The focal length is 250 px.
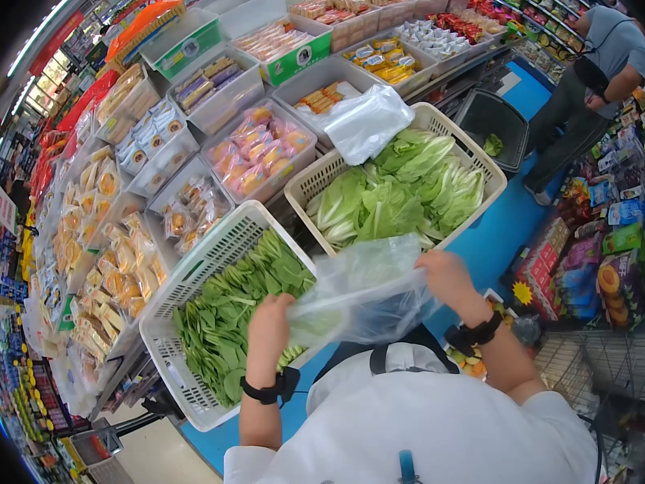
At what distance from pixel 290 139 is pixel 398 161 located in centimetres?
34.0

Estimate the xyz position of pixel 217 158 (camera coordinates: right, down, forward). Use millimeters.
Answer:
(-349, -276, 735)

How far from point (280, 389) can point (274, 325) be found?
0.402 ft

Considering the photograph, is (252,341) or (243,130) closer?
(252,341)

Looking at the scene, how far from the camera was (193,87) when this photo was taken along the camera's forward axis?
67.0 centimetres

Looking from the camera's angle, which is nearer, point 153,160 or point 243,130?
point 153,160

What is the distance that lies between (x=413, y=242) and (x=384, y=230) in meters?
0.210

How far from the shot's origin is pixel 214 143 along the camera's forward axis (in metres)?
0.748

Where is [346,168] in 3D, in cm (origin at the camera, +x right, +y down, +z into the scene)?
(7.8, -25.0, 81.9)

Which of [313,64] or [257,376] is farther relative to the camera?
[313,64]

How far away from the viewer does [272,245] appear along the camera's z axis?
30.51 inches

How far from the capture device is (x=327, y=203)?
0.788 m

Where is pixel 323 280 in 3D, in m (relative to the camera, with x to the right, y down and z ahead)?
(0.002, 0.081, 0.522)

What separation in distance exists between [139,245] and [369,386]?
76.6cm

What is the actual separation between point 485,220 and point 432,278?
4.398 ft

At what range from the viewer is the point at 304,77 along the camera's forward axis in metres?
0.775

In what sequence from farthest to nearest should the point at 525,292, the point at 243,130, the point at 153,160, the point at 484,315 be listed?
the point at 525,292
the point at 243,130
the point at 153,160
the point at 484,315

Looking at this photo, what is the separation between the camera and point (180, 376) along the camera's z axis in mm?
622

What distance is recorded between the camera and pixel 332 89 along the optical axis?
32.99 inches

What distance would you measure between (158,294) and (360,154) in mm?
763

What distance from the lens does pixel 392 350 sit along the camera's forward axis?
450mm

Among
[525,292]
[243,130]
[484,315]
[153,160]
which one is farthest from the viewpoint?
[525,292]

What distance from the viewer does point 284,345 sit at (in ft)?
1.296
